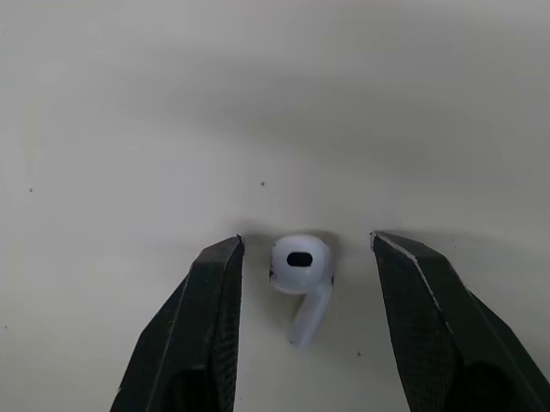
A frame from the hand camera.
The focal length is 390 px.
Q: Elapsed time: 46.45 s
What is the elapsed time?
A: 46.45 s
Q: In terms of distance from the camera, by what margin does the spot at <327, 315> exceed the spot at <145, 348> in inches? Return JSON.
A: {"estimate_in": 1.6}
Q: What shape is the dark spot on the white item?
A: A rounded oval
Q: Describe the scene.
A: A small white object with a rounded head, a short stem and a dark oval spot lies on a plain pale surface. Two dark gripper fingers reach in from the bottom of the view, one on either side of it.
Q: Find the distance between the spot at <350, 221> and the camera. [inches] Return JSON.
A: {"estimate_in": 4.1}
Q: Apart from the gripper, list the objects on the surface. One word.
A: Earbud
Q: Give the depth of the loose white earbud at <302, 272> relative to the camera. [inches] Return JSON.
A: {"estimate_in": 3.9}
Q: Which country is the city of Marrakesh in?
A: Marrakesh is in Morocco.
